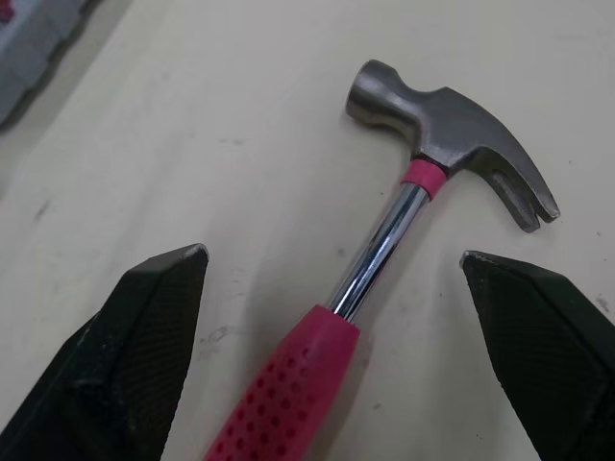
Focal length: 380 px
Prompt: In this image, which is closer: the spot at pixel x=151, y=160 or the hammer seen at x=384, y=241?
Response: hammer seen at x=384, y=241

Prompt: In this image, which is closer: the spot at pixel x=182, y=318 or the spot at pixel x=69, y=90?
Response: spot at pixel x=182, y=318

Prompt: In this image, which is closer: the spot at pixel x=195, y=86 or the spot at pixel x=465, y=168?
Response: spot at pixel x=465, y=168

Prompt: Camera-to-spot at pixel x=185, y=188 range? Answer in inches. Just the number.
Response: 5.1

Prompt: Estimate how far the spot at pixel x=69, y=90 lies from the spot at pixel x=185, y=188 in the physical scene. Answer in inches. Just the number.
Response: 2.7

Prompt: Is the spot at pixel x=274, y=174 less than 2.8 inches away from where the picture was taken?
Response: no

